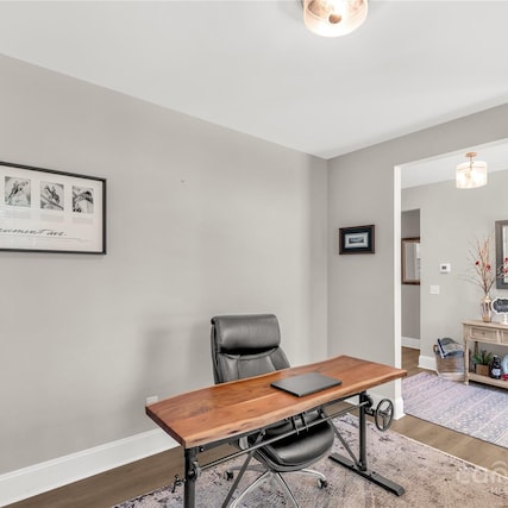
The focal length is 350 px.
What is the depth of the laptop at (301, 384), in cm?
194.7
